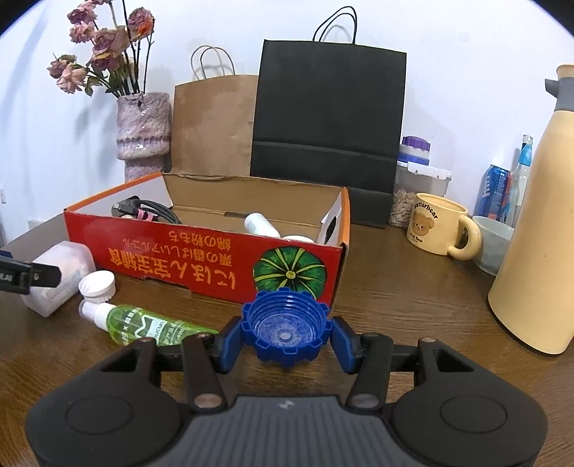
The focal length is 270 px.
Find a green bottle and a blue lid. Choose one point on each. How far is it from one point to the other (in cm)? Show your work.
Green bottle: at (128, 323), depth ~ 16.1 cm
Blue lid: at (287, 328), depth ~ 14.8 cm
Difference in the image plane ~ 11.3 cm
Depth difference = 16.1 - 14.8 = 1.3 cm
Straight-line distance = sqrt(difference in the image plane**2 + depth difference**2) = sqrt(11.3**2 + 1.3**2) = 11.4 cm
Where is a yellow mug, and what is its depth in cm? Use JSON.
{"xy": [439, 221], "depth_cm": 36.1}
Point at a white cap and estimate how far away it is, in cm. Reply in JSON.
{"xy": [96, 287], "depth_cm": 21.0}
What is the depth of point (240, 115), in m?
0.472
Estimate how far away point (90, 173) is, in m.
0.662
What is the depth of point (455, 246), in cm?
37.7
